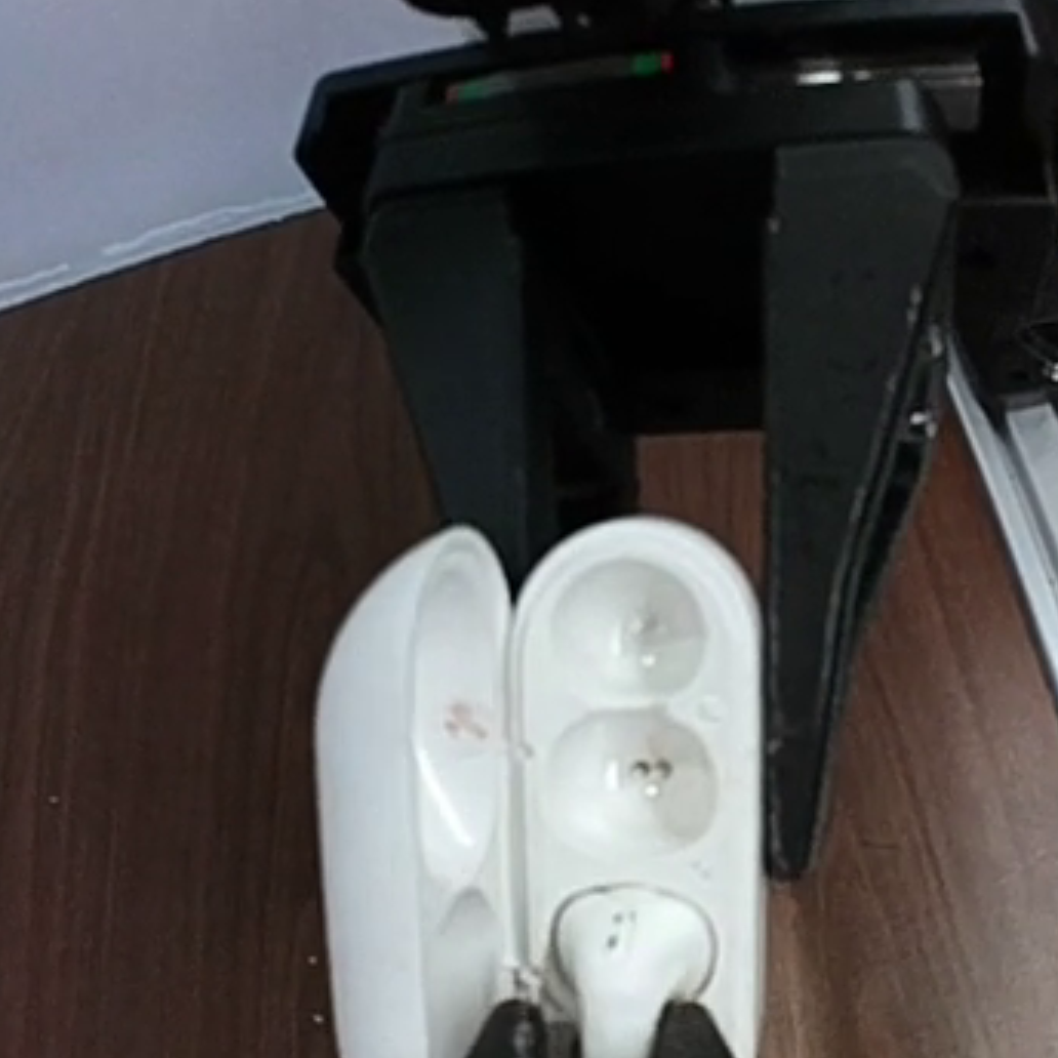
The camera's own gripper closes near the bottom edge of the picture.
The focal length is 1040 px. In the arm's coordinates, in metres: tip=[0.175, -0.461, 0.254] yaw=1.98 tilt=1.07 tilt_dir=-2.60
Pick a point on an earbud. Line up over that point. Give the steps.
Earbud: pixel (635, 948)
Spot straight below the gripper: (600, 1047)
Gap right in the image ≈ 0.005 m
Gap up in the image ≈ 0.007 m
Image right, in the arm's axes = (cos(yaw), sin(yaw)) = (cos(1.98), sin(1.98)) = (-0.398, 0.917)
Image up, in the arm's axes = (-sin(yaw), cos(yaw)) = (-0.917, -0.398)
Move = gap right * image right + gap up * image up = 0.005 * (-0.398, 0.917) + 0.007 * (-0.917, -0.398) = (-0.008, 0.002) m
Goal = tip + move = (0.175, -0.461) + (-0.008, 0.002) = (0.167, -0.459) m
Distance to move = sqrt((-0.008)^2 + 0.002^2) = 0.008 m
Already lined up (within 0.02 m)? 0.008 < 0.02, so yes
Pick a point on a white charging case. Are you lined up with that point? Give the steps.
White charging case: pixel (552, 748)
Spot straight below the gripper: (600, 1047)
Gap right in the image ≈ -0.002 m
Gap up in the image ≈ 0.026 m
Image right, in the arm's axes = (cos(yaw), sin(yaw)) = (cos(1.98), sin(1.98)) = (-0.398, 0.917)
Image up, in the arm's axes = (-sin(yaw), cos(yaw)) = (-0.917, -0.398)
Move = gap right * image right + gap up * image up = -0.002 * (-0.398, 0.917) + 0.026 * (-0.917, -0.398) = (-0.023, -0.012) m
Goal = tip + move = (0.175, -0.461) + (-0.023, -0.012) = (0.152, -0.473) m
Distance to move = sqrt((-0.023)^2 + (-0.012)^2) = 0.026 m
Lined up (within 0.02 m)? 0.026 >= 0.02, so no
